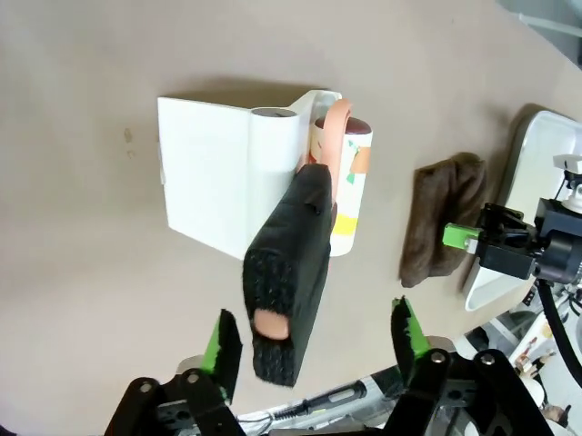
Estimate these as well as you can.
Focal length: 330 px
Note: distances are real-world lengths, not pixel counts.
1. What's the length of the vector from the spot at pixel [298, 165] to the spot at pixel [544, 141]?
0.49 m
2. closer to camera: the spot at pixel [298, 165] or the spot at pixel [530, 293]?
the spot at pixel [298, 165]
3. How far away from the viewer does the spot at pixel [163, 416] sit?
0.09 m
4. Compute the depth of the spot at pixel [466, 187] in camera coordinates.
0.35 m
